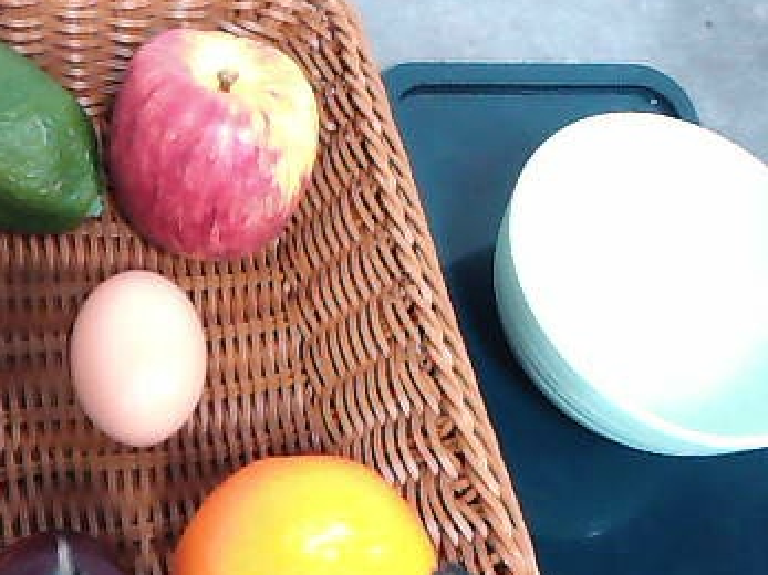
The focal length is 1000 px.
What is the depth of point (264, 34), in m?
0.383
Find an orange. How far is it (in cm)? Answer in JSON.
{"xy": [306, 562], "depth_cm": 27.2}
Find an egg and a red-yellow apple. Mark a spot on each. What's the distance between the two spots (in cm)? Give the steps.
Egg: at (138, 335), depth ≈ 31.1 cm
Red-yellow apple: at (211, 147), depth ≈ 31.4 cm
Offset in the image plane ≈ 6.3 cm
Depth offset = 31.4 − 31.1 = 0.3 cm
Distance = √(offset in the image plane² + depth offset²) = √(6.3² + 0.3²) = 6.3 cm
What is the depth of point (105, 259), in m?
0.365
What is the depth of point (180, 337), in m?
0.315
